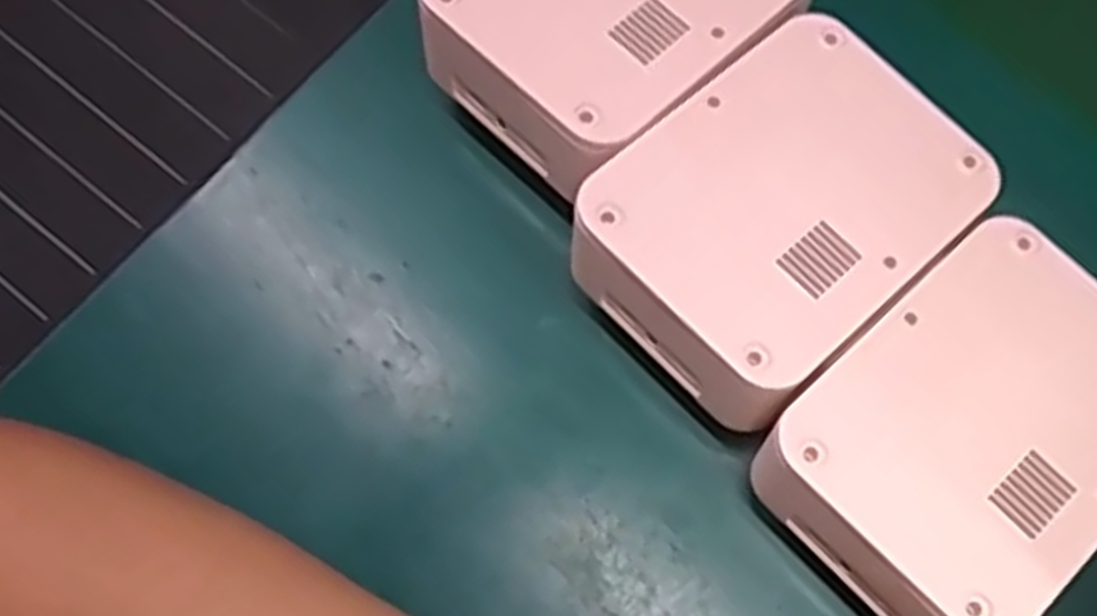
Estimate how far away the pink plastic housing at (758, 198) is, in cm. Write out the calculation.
Endpoints: (635, 343), (903, 77)
Actual size ≈ 13.6 cm
Size in pixels = √((903 - 635)² + (343 - 77)²) = 378 px
Focal length ≈ 1070 px
Depth = focal length × actual size / size in pixels = 1070 × 13.6 / 378 = 38.5 cm
